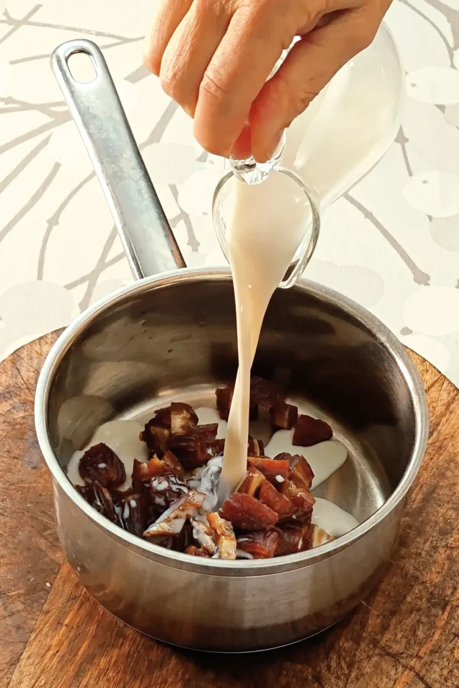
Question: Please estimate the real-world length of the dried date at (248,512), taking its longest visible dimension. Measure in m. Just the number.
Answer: 0.023

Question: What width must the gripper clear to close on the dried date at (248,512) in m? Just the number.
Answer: 0.014

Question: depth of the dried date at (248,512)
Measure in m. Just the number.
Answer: 0.483

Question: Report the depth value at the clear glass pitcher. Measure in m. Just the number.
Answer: 0.448

